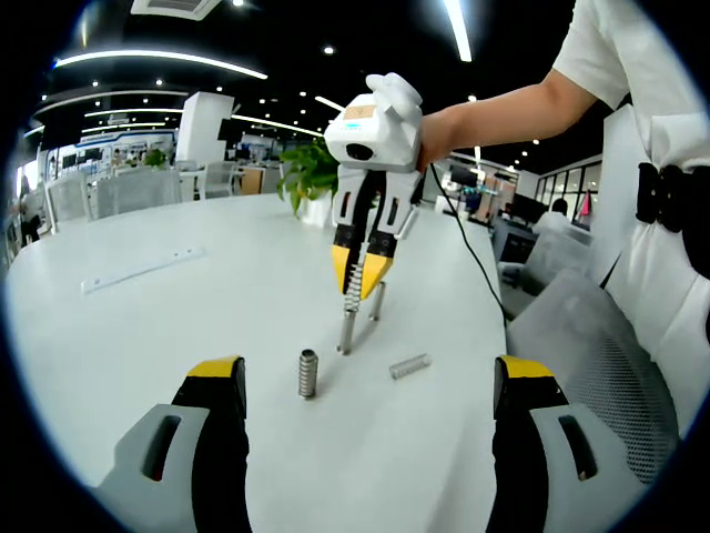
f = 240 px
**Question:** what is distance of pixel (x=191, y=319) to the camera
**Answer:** The depth is 23.8 cm.

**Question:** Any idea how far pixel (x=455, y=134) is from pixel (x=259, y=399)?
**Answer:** About 34.0 cm, straight-line.

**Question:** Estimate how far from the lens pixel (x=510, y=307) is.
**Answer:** Its depth is about 114.6 cm.

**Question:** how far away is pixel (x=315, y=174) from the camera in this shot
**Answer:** Roughly 63.8 cm.

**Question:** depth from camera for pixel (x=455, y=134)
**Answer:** I'd estimate 22.6 cm.

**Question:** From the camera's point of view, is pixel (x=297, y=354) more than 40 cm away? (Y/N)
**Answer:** N

